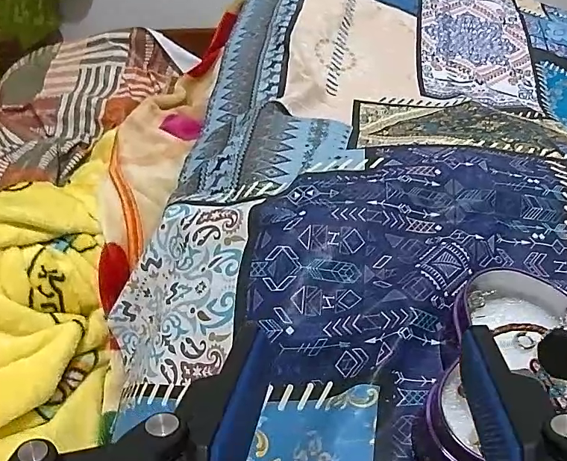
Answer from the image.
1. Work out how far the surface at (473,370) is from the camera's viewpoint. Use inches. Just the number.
3.9
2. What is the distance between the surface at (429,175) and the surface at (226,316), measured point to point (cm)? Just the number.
14.6
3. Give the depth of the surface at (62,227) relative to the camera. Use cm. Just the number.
35.4
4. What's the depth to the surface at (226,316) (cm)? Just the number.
24.2
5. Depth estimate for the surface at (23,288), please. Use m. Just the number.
0.310
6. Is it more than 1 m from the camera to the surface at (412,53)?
no
